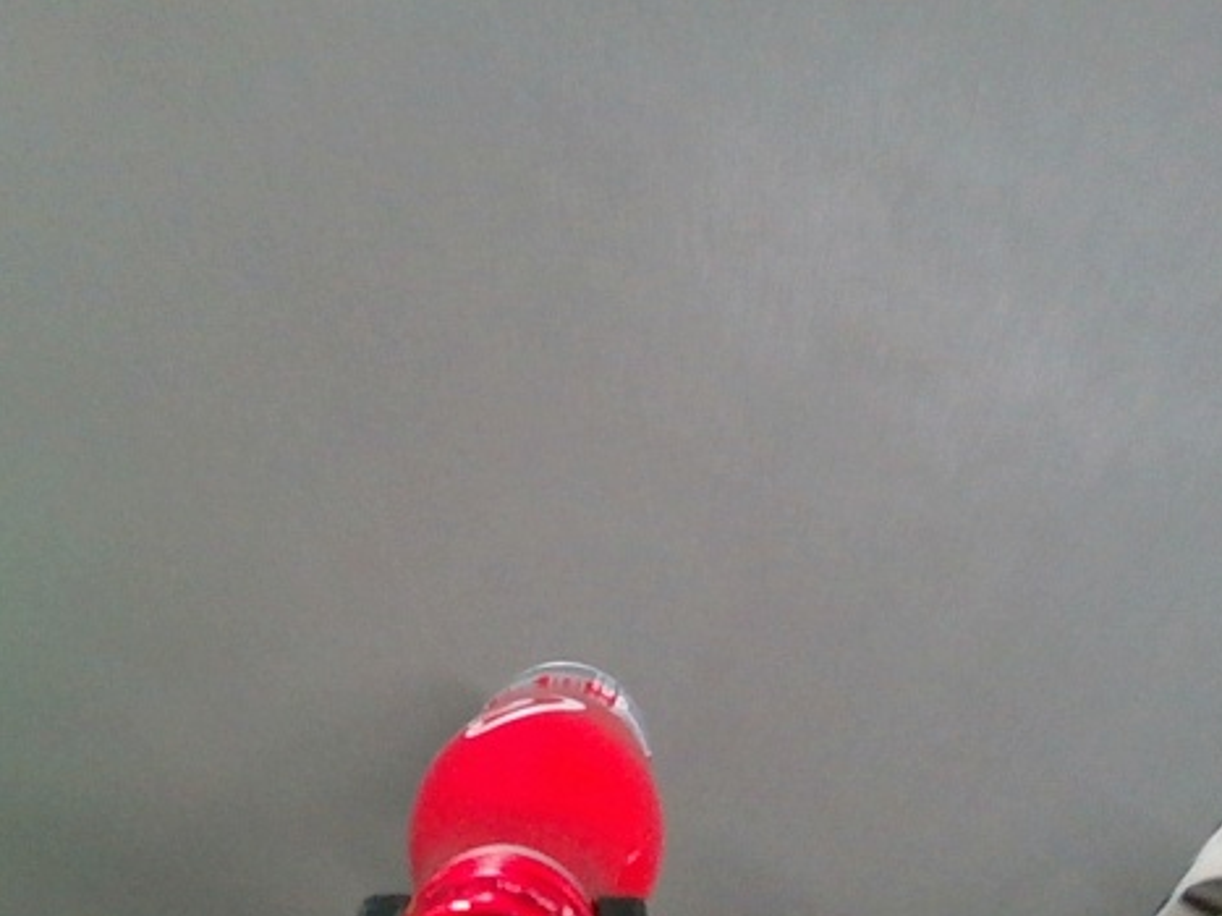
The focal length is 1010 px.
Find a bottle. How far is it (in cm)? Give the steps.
Location: (537, 815)
Edges: (411, 856), (646, 896)
Size in pixels = sqrt((646 - 411)**2 + (896 - 856)**2) = 238 px
Real size ~ 4.1 cm
Distance = focal length * real size / size in pixels = 1010 * 4.1 / 238 = 17.4 cm
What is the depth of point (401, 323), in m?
0.404
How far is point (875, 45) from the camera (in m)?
0.387
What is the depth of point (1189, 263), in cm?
39.0
